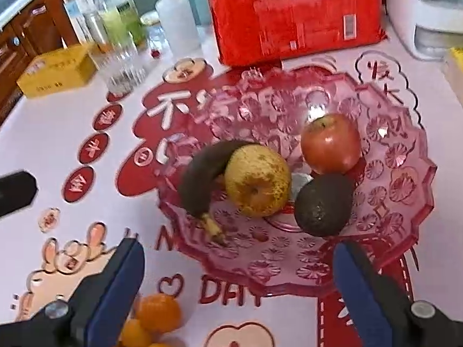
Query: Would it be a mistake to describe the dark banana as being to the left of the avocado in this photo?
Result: no
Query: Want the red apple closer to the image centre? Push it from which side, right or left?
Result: right
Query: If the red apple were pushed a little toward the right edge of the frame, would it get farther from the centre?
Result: yes
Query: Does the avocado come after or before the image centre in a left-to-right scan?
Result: after
